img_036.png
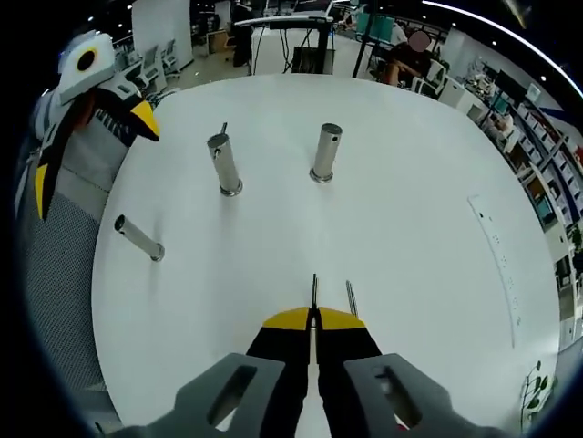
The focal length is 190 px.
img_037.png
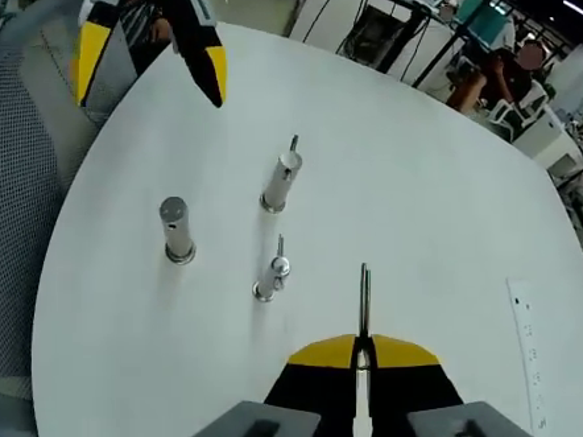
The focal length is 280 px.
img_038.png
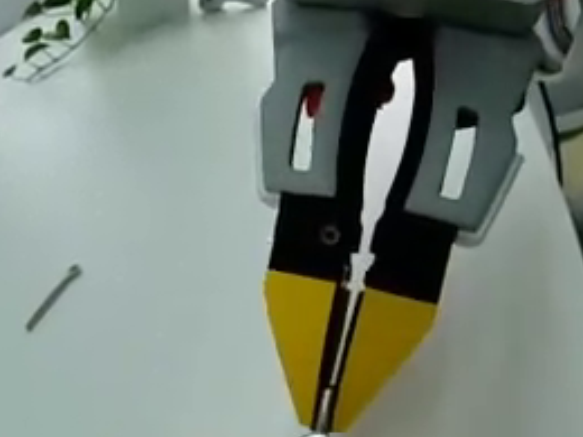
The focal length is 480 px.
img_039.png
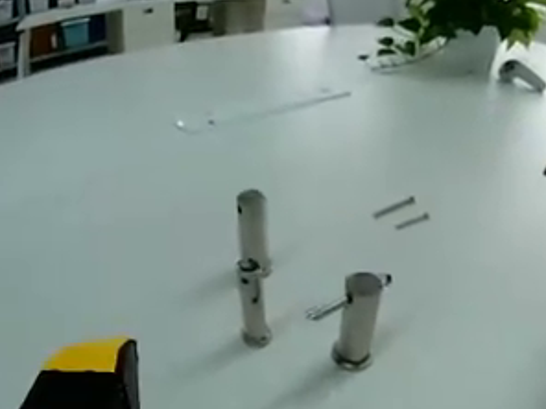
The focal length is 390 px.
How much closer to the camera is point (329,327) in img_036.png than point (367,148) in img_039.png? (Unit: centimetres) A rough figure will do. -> 38 centimeters
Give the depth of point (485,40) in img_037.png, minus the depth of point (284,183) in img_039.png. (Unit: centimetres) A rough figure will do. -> 74 centimeters
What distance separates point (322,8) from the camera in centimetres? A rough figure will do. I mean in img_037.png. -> 152 centimeters
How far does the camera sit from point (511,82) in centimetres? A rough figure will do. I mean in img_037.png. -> 157 centimeters
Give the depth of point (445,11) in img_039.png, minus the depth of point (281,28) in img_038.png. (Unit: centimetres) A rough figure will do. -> 61 centimeters
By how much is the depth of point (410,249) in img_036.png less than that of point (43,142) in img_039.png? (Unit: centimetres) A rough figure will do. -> 31 centimeters
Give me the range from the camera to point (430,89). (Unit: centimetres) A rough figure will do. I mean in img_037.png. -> 199 centimeters
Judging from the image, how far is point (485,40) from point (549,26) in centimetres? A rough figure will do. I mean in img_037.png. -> 455 centimeters
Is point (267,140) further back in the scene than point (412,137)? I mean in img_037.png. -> nope
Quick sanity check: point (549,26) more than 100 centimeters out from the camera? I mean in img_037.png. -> yep
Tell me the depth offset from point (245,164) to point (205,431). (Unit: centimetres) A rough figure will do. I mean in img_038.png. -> -17 centimeters
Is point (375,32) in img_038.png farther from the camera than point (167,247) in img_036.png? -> nope
